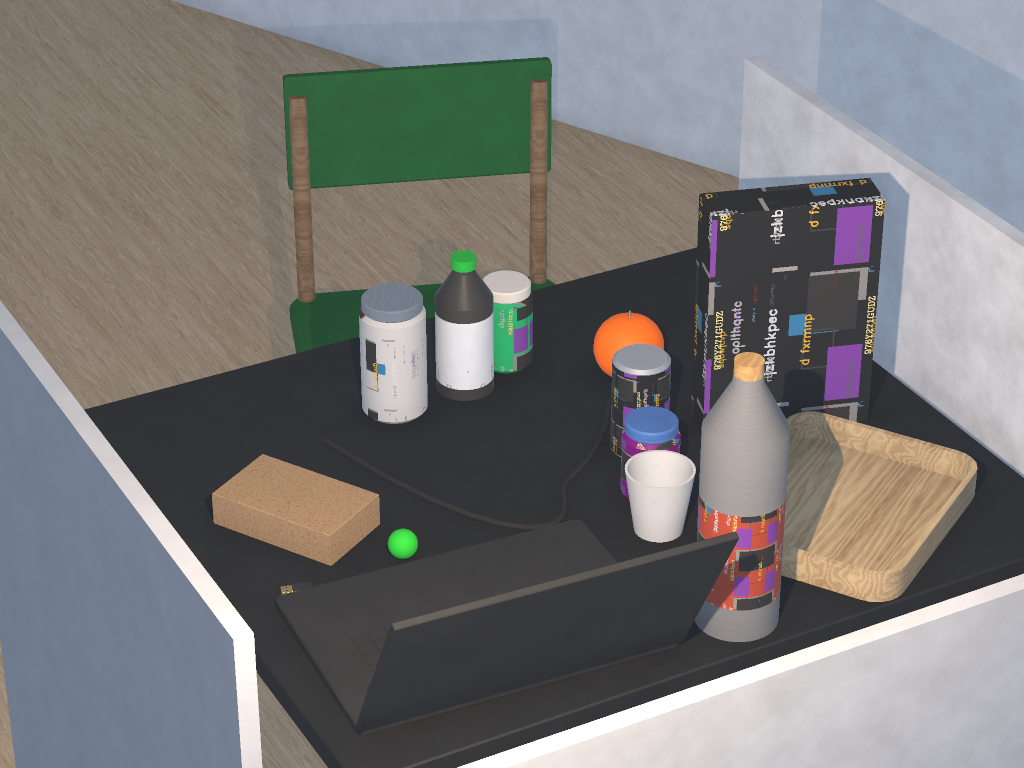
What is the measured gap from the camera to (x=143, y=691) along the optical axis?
2.707 m

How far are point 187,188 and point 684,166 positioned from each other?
1065 millimetres

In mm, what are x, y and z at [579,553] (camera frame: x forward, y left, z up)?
(2864, -72, -181)

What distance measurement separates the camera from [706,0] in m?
5.573

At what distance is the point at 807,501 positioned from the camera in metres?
2.965

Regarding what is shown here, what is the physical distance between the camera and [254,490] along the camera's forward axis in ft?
9.572

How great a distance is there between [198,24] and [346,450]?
3.541 meters

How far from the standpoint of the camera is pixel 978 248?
9.953 feet

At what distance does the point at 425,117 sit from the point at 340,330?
0.363m

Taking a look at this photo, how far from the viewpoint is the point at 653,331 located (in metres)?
3.159

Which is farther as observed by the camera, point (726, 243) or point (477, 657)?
point (726, 243)

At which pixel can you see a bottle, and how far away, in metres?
(464, 332), 3.105 metres

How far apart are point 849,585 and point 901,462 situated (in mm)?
268

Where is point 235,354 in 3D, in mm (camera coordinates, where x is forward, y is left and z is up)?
(5089, 525, 56)

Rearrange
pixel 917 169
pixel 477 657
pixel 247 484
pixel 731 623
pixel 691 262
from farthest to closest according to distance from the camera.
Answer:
pixel 691 262 > pixel 917 169 > pixel 247 484 > pixel 731 623 > pixel 477 657

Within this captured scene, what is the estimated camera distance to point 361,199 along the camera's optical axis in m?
5.636

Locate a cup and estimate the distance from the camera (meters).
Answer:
(659, 493), 2.857 meters

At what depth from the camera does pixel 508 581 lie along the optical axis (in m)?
2.820

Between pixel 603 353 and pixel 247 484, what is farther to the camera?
pixel 603 353
